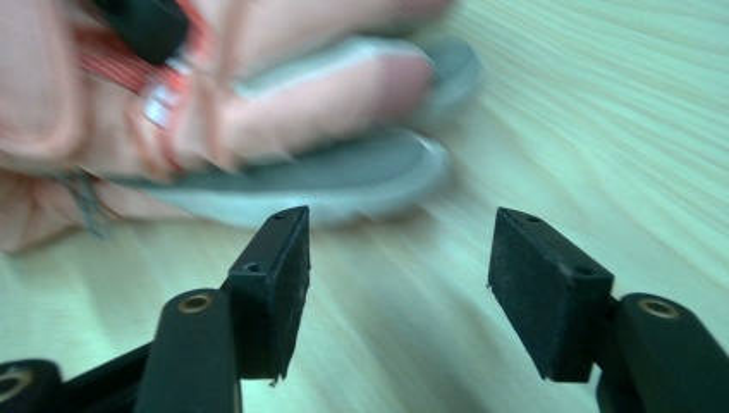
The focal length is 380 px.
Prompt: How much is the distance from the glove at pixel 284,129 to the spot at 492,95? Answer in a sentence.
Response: The spot at 492,95 lies at a distance from the glove at pixel 284,129 of about 102 millimetres.

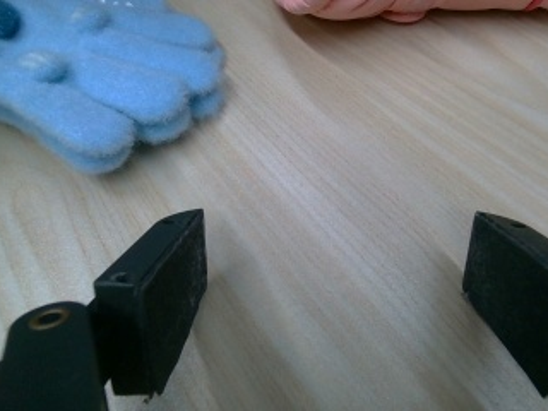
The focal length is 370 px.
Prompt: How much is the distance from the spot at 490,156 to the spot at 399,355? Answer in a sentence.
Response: The spot at 399,355 lies at a distance from the spot at 490,156 of about 75 millimetres.

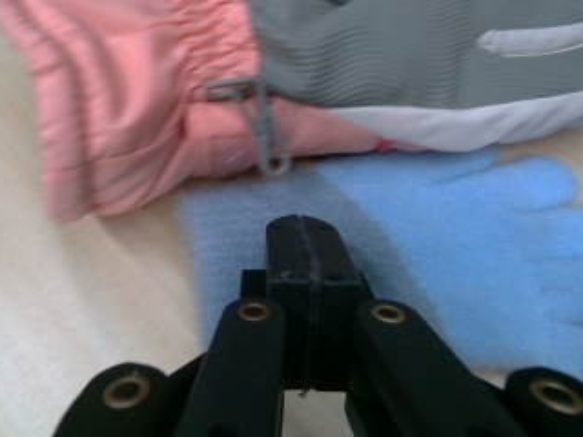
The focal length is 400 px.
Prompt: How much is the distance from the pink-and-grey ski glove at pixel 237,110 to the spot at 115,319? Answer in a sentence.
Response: The spot at 115,319 lies at a distance from the pink-and-grey ski glove at pixel 237,110 of about 72 millimetres.

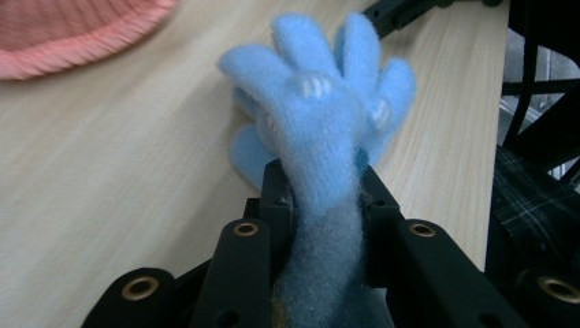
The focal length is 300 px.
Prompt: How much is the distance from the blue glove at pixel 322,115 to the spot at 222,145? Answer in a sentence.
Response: The spot at 222,145 lies at a distance from the blue glove at pixel 322,115 of about 59 millimetres.

